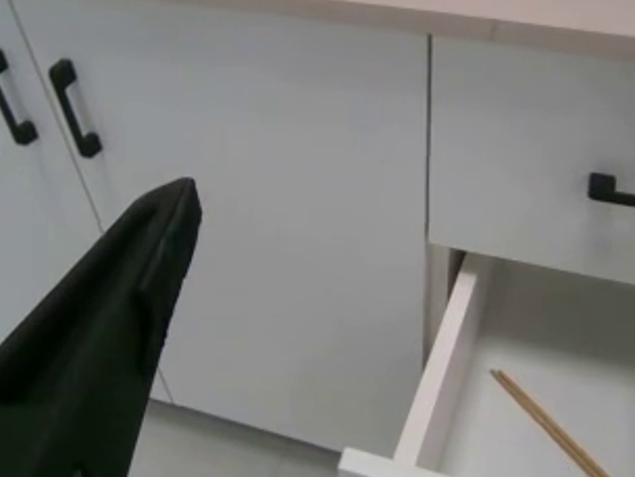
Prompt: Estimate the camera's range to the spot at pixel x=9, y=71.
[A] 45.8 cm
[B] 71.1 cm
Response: B

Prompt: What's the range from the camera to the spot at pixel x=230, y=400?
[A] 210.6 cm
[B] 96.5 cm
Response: B

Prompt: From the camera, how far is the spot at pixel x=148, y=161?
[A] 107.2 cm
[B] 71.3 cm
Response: B

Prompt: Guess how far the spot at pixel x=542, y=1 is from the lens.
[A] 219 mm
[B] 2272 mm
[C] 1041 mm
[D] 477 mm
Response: D

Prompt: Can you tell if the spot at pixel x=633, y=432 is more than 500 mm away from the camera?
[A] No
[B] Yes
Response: B

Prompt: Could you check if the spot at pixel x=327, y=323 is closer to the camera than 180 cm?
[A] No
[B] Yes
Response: B

